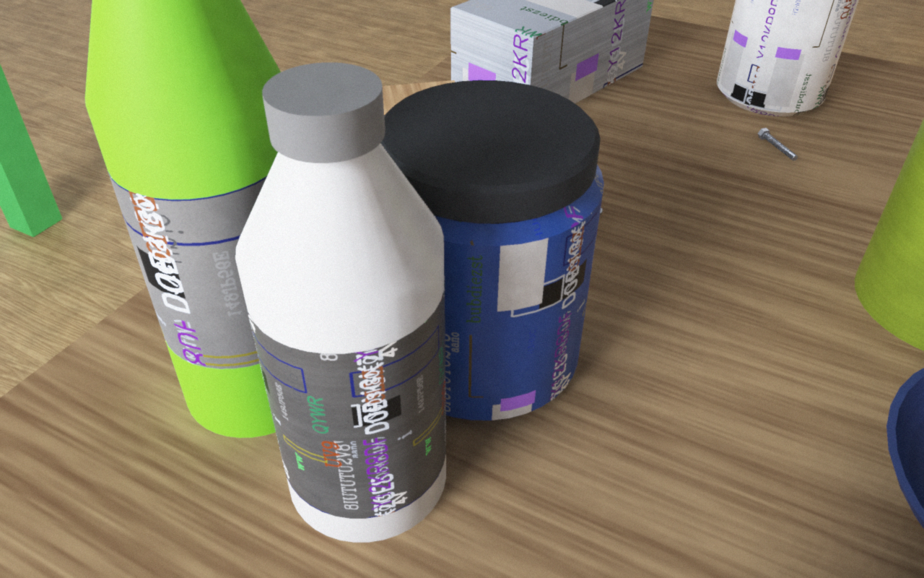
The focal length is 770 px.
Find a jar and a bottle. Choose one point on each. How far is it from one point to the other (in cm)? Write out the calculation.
Jar: pixel (505, 233), depth ≈ 25.5 cm
Bottle: pixel (347, 309), depth ≈ 20.4 cm
Difference in the image plane ≈ 5.1 cm
Depth difference = 25.5 − 20.4 = 5.1 cm
Straight-line distance = √(difference in the image plane² + depth difference²) = √(5.1² + 5.1²) = 7.2 cm
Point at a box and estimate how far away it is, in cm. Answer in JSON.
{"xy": [549, 42], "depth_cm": 47.8}
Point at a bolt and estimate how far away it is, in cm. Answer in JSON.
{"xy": [776, 143], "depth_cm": 48.5}
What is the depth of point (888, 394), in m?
0.332
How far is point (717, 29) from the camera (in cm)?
63.3
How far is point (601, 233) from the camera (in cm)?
41.8
